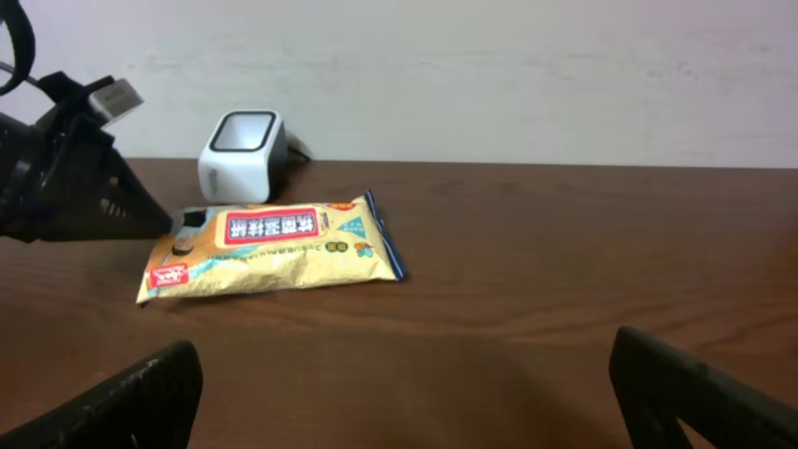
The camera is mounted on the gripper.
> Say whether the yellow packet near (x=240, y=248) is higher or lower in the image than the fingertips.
In the image, the yellow packet near (x=240, y=248) appears higher than the fingertips.
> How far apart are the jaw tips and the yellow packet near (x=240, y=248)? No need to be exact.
It measures 29 cm.
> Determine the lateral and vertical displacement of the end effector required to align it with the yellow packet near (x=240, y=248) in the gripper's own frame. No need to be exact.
Go 14 cm left and 10 cm down.
